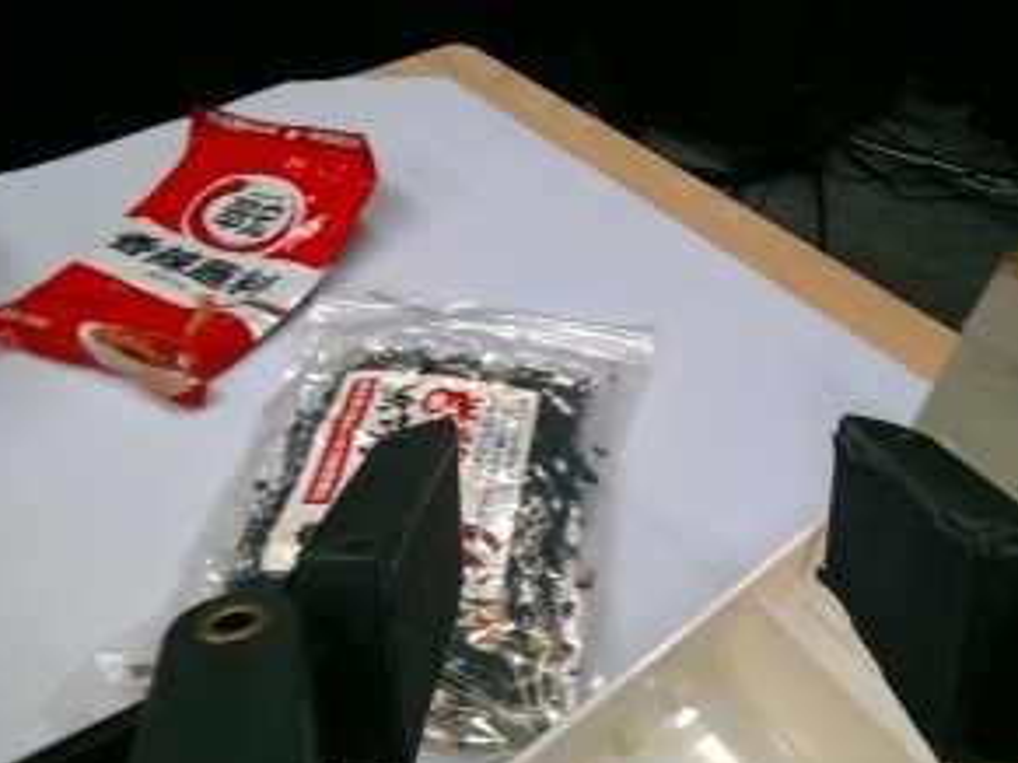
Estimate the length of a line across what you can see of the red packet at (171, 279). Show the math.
Actual size ≈ 21.4 cm
Opposite edges: (79, 362), (340, 129)
Size in pixels = √((340 − 79)² + (362 − 129)²) = 350 px
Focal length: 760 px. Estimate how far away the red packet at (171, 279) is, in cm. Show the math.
Distance from the camera = focal length × actual size ÷ size in pixels = 760 × 21.4 ÷ 350 = 46.5 cm
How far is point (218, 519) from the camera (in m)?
0.348
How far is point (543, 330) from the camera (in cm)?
42.7
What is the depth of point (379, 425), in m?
0.363
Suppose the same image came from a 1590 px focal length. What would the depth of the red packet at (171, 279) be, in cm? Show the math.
Distance from the camera = focal length × actual size ÷ size in pixels = 1590 × 21.4 ÷ 350 = 97.2 cm
